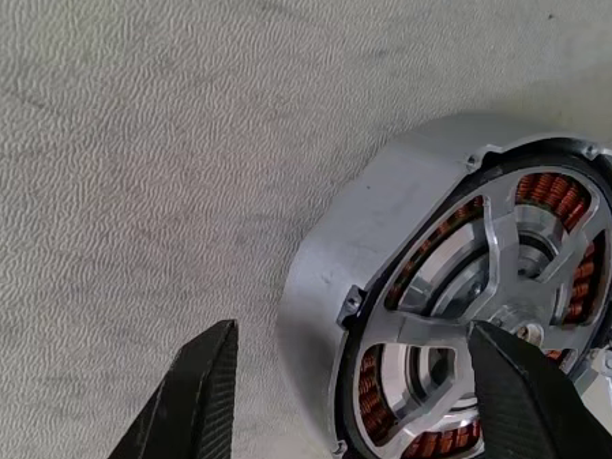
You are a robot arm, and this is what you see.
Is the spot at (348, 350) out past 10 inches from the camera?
Nope.
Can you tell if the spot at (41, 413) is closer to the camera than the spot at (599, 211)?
Yep.
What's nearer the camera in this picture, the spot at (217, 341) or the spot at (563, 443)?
The spot at (563, 443).
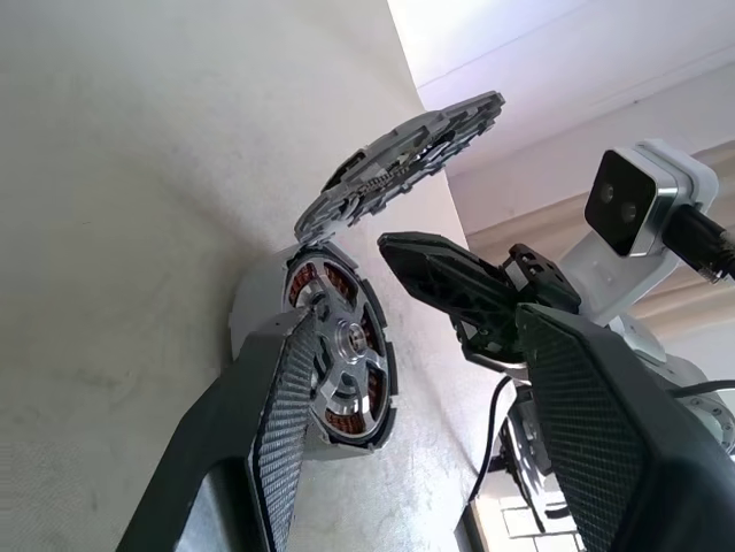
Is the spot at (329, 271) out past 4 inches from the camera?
Yep.
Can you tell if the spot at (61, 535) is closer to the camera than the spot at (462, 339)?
Yep.
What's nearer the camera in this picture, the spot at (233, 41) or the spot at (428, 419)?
The spot at (233, 41).
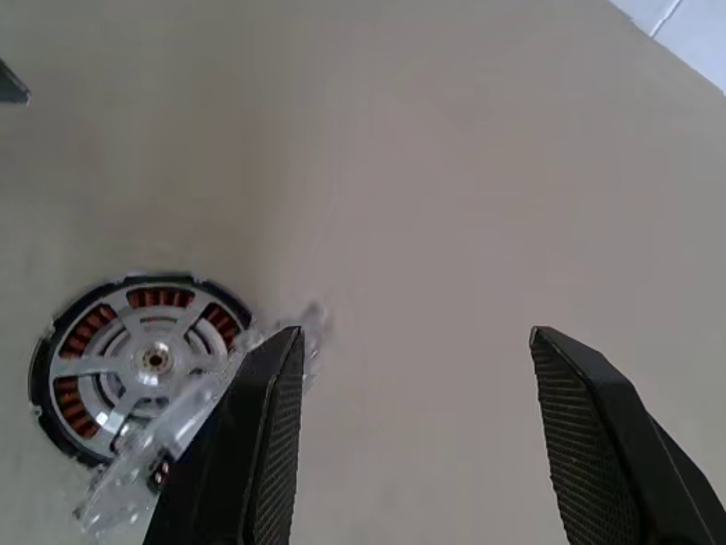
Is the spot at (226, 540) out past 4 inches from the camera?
Nope.
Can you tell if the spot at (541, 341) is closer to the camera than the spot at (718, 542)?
Nope.
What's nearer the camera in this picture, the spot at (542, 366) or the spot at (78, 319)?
The spot at (542, 366).
